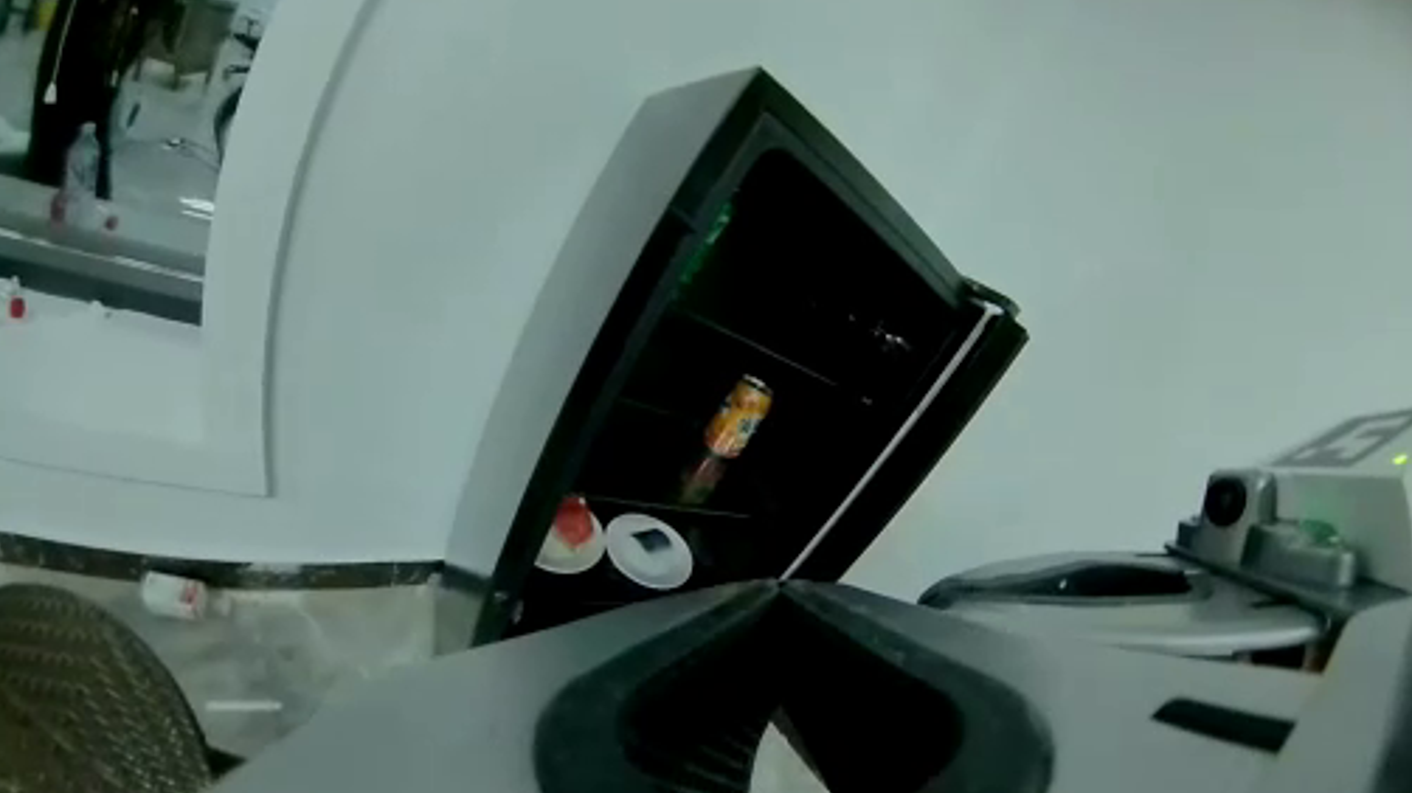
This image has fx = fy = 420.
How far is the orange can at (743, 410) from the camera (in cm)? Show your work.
Real size ≈ 11.6 cm
Edge pixels: (714, 454), (761, 384)
Size in pixels = √((761 - 714)² + (454 - 384)²) = 84 px
Depth = focal length × real size / size in pixels = 420 × 11.6 / 84 = 58.0 cm
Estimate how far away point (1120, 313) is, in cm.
60.2
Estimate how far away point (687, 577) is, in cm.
59.3
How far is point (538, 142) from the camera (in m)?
0.412
